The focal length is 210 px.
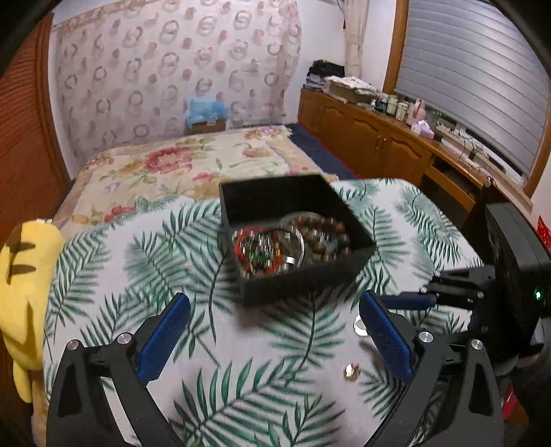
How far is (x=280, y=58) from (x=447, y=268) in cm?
212.8

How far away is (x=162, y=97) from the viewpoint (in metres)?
1.359

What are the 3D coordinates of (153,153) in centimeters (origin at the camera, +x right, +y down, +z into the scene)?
(-67.0, -44.3, 96.6)

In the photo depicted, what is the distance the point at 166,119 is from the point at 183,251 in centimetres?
188.2

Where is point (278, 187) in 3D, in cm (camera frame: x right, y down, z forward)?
(0.4, -5.6, 25.0)

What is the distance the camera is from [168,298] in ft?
0.601

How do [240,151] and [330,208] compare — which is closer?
[330,208]

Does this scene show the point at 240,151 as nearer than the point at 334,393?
No

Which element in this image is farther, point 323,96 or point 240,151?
point 323,96

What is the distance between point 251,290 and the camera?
0.524 feet

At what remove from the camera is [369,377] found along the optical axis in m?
0.146

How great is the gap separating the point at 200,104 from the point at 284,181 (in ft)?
6.066

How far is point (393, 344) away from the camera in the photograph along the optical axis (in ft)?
0.228

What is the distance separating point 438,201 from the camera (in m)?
1.183

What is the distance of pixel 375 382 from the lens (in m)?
0.142

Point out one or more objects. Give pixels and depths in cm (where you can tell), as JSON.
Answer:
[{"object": "yellow plush toy", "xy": [24, 275]}, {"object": "floral blanket", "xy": [179, 162], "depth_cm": 92.5}, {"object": "open black box", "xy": [303, 279], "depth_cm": 17.2}]

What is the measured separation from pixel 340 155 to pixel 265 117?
0.850 m

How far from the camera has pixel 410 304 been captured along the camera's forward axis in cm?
16.3
